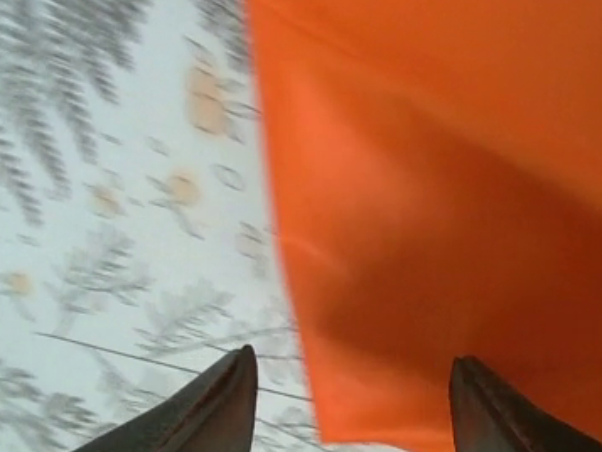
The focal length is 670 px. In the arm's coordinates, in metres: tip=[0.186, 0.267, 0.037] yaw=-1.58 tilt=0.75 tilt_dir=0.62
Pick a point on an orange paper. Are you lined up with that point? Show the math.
Orange paper: pixel (582, 118)
Spot straight below the gripper: (393, 340)
Gap right in the picture ≈ 0.040 m
Gap up in the picture ≈ 0.055 m
Picture right, in the arm's axes = (cos(yaw), sin(yaw)) = (cos(-1.58), sin(-1.58)) = (-0.009, -1.000)
Picture up, in the arm's axes = (-sin(yaw), cos(yaw)) = (1.000, -0.009)
Move = gap right × picture right + gap up × picture up = 0.040 × (-0.009, -1.000) + 0.055 × (1.000, -0.009) = (0.055, -0.040) m
Goal = tip + move = (0.186, 0.267) + (0.055, -0.040) = (0.241, 0.227) m
Distance to move = √(0.055² + (-0.040)²) = 0.068 m
Lined up (within 0.02 m)? 0.068 ≥ 0.02, so no
